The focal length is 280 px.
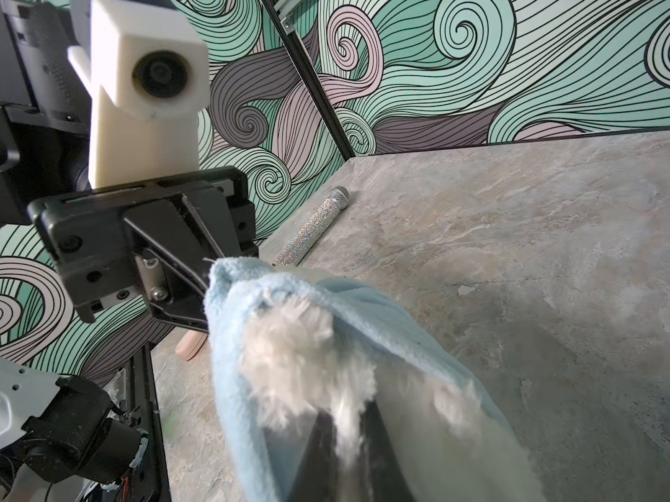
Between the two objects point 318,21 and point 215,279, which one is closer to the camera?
point 215,279

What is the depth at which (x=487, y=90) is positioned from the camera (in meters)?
0.509

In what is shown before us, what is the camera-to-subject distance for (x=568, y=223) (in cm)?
32.7

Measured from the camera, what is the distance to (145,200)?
5.47 inches

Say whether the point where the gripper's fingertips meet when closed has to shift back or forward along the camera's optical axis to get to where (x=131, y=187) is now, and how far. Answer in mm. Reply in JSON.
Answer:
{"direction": "forward", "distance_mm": 54}

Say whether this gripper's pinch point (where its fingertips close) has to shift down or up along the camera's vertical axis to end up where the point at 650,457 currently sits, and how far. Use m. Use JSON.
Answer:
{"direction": "down", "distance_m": 0.079}

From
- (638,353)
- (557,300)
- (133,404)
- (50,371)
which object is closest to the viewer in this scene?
(638,353)

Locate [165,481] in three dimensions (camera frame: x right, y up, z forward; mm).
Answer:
(-218, -279, 380)

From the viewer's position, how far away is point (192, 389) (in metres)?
0.484

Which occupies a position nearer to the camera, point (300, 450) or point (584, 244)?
point (300, 450)

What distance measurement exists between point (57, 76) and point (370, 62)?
2.106 ft

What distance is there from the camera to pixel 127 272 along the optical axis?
15.2 cm

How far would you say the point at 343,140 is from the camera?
0.882 m

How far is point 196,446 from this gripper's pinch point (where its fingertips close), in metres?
0.406

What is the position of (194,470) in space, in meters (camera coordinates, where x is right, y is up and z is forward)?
(-0.177, -0.260, 0.369)

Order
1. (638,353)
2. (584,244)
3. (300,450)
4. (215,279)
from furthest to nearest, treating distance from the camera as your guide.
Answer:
(584,244), (638,353), (215,279), (300,450)

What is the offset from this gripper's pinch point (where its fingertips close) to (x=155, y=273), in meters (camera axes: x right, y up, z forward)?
(-0.096, 0.038, 0.056)

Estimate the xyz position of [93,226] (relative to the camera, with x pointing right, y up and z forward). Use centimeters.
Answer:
(-10.6, 1.0, 12.9)

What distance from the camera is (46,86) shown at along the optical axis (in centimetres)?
14.8

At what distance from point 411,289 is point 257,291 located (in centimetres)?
33.2

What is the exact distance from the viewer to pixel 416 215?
494mm

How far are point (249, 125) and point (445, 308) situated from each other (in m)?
0.656

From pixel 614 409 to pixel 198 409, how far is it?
494mm

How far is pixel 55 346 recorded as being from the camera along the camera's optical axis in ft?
1.978

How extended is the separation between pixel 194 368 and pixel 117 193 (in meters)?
0.468

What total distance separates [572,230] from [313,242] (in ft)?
1.405

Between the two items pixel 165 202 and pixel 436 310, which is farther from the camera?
pixel 436 310
